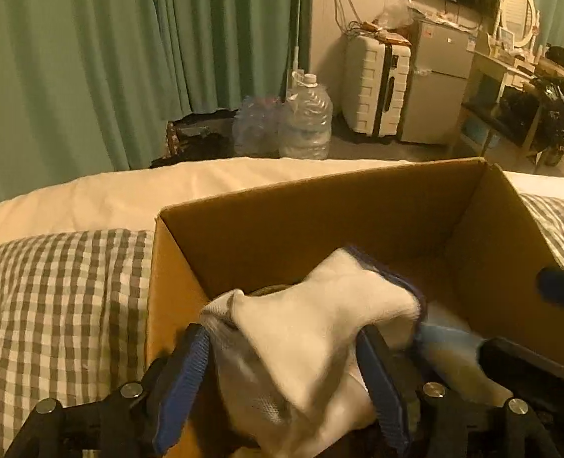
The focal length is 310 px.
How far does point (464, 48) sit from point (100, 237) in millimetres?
1936

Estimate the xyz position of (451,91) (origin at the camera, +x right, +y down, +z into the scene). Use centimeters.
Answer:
(100.3, -83.8, 150.0)

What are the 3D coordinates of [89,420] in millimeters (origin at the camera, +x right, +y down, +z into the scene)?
(-52, 50, 58)

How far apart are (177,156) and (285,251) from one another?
153.5 cm

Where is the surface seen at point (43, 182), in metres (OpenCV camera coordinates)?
(-0.652, -0.142, 0.649)

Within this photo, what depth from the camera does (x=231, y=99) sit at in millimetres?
1953

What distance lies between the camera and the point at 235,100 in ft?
6.465

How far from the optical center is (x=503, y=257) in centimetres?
16.4

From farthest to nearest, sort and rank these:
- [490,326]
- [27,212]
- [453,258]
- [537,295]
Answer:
[27,212] > [453,258] > [490,326] > [537,295]

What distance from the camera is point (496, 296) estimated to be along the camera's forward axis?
17.1 centimetres

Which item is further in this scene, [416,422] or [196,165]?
[196,165]

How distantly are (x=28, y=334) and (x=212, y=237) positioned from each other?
0.197m

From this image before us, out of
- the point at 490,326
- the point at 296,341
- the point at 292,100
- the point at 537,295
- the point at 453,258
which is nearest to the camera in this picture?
the point at 296,341

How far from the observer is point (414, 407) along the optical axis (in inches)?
2.52

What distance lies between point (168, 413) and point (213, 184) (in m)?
0.379

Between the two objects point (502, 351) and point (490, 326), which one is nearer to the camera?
point (502, 351)

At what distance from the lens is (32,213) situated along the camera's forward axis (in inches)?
15.72

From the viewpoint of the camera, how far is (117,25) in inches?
36.86

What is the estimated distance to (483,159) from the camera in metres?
0.169

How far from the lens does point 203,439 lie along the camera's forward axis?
0.400 feet

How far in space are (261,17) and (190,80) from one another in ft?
2.060

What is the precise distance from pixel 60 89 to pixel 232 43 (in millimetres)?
1312
